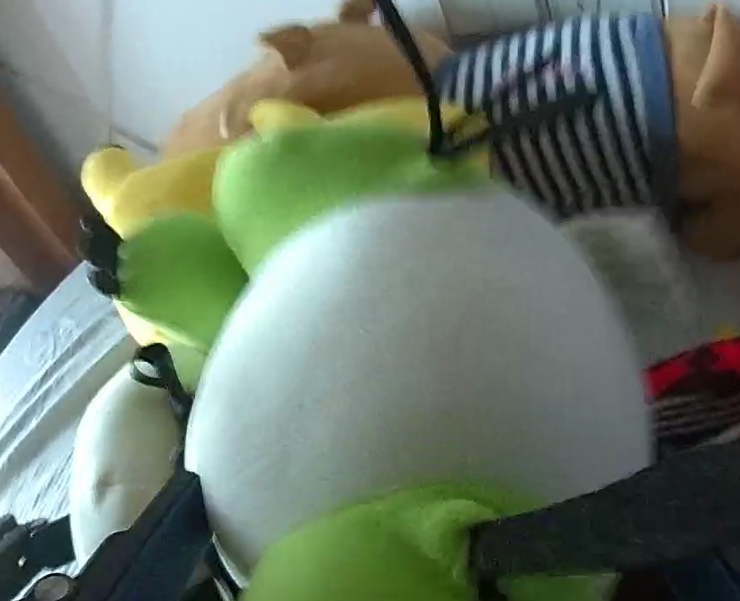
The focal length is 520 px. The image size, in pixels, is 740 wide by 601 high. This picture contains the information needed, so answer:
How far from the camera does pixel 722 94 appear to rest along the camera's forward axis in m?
0.202

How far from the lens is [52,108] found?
2.093ft

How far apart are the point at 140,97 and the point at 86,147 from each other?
0.179 m

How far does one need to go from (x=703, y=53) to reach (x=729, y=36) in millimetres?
21

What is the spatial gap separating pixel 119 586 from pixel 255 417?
0.155 feet

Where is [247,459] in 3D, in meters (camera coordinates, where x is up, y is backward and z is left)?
(-0.034, -0.107, 0.027)

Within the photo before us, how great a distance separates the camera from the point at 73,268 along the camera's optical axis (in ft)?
2.370

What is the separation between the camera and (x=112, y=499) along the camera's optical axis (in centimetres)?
13.3

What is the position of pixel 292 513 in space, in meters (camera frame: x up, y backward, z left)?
(-0.043, -0.099, 0.016)

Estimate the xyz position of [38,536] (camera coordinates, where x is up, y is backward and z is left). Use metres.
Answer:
(-0.092, -0.166, 0.138)

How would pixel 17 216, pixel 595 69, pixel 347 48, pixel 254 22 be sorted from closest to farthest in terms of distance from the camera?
pixel 595 69
pixel 347 48
pixel 254 22
pixel 17 216

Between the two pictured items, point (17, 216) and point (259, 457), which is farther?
point (17, 216)

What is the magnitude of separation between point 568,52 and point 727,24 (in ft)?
0.320

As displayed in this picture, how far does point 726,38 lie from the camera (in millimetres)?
206

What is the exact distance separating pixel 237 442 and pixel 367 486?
0.032 metres

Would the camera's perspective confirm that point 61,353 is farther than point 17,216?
No

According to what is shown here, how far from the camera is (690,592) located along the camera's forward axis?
0.076m

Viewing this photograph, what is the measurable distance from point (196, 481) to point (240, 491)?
0.049ft

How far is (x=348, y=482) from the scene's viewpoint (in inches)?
3.83

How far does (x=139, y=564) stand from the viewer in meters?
0.084

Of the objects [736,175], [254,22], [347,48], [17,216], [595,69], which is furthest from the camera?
[17,216]

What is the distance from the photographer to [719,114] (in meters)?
0.206

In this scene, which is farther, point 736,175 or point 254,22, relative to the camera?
point 254,22
